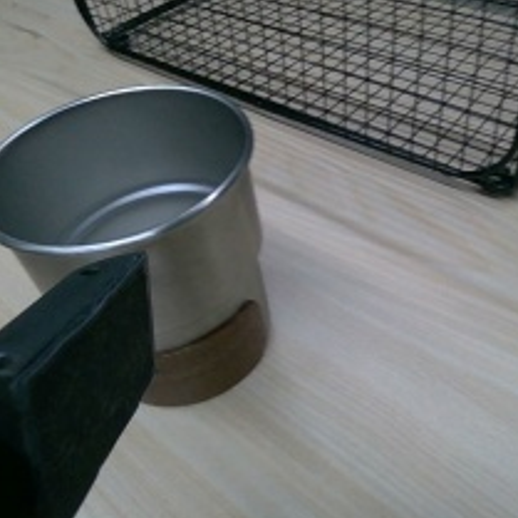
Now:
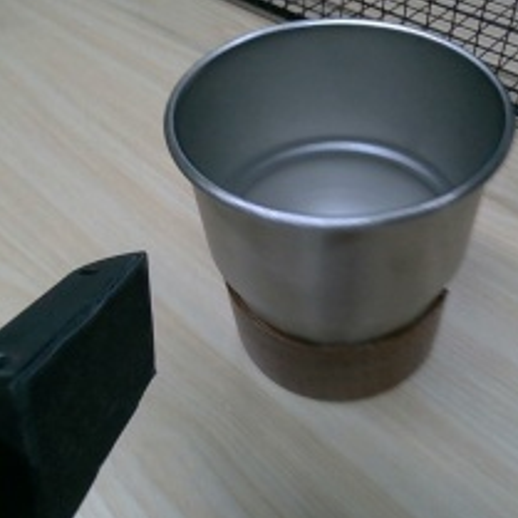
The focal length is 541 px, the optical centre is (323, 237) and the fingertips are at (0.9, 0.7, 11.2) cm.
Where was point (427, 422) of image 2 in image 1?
[251, 418]
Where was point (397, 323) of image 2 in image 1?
[213, 324]
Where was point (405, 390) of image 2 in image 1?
[234, 391]
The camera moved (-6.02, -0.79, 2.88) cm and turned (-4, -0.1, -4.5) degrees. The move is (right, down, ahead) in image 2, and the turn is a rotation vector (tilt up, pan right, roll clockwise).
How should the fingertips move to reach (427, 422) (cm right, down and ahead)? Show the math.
Same point in image 1: (251, 418)
Lens distortion: small
Corrected for the turn = (251, 418) rotated by (4, 0.1, 4.5) degrees = (241, 371)
Shift in x = 241 - 427 = -186 px
Pixels from centre = 241 - 323 = -82 px
Depth = (focal length · move right - pixels from centre · move ahead) / shift = (541 · (-6.02) - (-82) · 2.88) / (-186) = (-3256.82 - (-236.16)) / (-186) = -3020.66 / (-186) = 16.2 cm
Right of the camera = (x - centre x) · depth / focal length = (427 - 323) · 16.2 / 541 = 3.1 cm
Down from the camera = (y - centre y) · depth / focal length = (422 - 237) · 16.2 / 541 = 5.5 cm
From the fingertips = (right, down, depth) - fingertips = (3.1, 5.5, 16.2) - (0.9, 0.7, 11.2) = (2.2, 4.8, 5.0) cm
Is that point where the fingertips would close? no
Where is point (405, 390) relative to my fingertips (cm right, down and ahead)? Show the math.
Same point in image 1: (234, 391)
Lens distortion: small
Corrected for the turn = (234, 391) rotated by (4, 0.1, 4.5) degrees = (226, 344)
Shift in x = 226 - 405 = -179 px
Pixels from centre = 226 - 323 = -97 px
Depth = (focal length · move right - pixels from centre · move ahead) / shift = (541 · (-6.02) - (-97) · 2.88) / (-179) = (-3256.82 - (-279.36)) / (-179) = -2977.46 / (-179) = 16.6 cm
Right of the camera = (x - centre x) · depth / focal length = (405 - 323) · 16.6 / 541 = 2.5 cm
Down from the camera = (y - centre y) · depth / focal length = (390 - 237) · 16.6 / 541 = 4.7 cm
From the fingertips = (right, down, depth) - fingertips = (2.5, 4.7, 16.6) - (0.9, 0.7, 11.2) = (1.6, 4.0, 5.4) cm
Is that point where the fingertips would close? no
